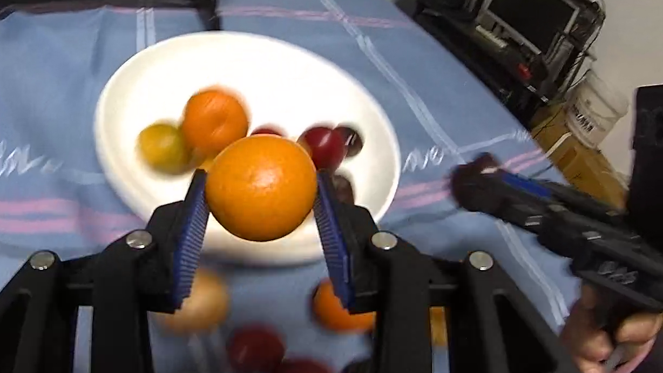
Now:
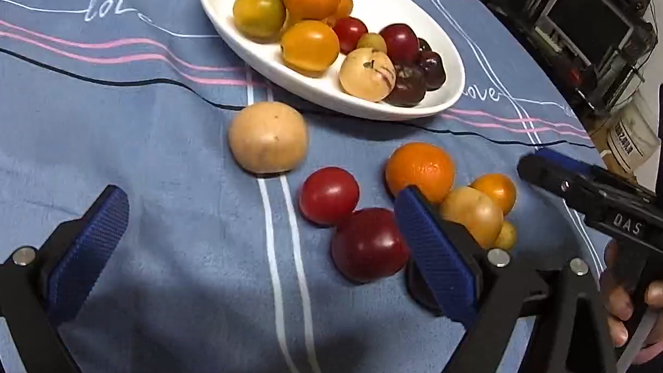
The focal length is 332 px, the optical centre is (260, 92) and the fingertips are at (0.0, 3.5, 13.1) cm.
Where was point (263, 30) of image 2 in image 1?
[170, 168]
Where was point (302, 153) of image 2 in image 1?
[224, 315]
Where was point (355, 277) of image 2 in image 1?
out of view
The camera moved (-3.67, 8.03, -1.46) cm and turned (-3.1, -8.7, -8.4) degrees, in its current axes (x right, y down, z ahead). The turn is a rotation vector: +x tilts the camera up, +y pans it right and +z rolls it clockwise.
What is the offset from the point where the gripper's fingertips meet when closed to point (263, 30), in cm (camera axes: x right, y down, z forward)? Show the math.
In image 1: (170, 168)
Lens distortion: small
Corrected for the turn = (170, 168) rotated by (3.1, 8.7, 8.4) degrees = (214, 138)
Disparity in y = 138 - 30 = 108 px
Pixels from centre = 138 - 92 = 46 px
Depth = (focal length × move down - pixels from centre × move ahead) / disparity = (332 × 8.03 - 46 × (-1.46)) / 108 = (2665.96 - (-67.16)) / 108 = 2733.12 / 108 = 25.3 cm
Right of the camera = (x - centre x) × depth / focal length = (263 - 260) × 25.3 / 332 = 0.2 cm
Down from the camera = (y - centre y) × depth / focal length = (30 - 92) × 25.3 / 332 = -4.7 cm
From the fingertips = (right, down, depth) - fingertips = (0.2, -4.7, 25.3) - (0.0, 3.5, 13.1) = (0.2, -8.2, 12.2) cm
Would closing now pinch that exact spot? no
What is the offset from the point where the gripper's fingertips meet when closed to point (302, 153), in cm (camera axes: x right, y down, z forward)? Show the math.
In image 1: (224, 315)
Lens distortion: too large to triangulate
Depth ≈ 18.1 cm
Right of the camera = (x - centre x) × depth / focal length = (302 - 260) × 18.1 / 332 = 2.3 cm
Down from the camera = (y - centre y) × depth / focal length = (153 - 92) × 18.1 / 332 = 3.3 cm
From the fingertips = (right, down, depth) - fingertips = (2.3, 3.3, 18.1) - (0.0, 3.5, 13.1) = (2.3, -0.2, 5.0) cm
Would closing now pinch that exact spot? no
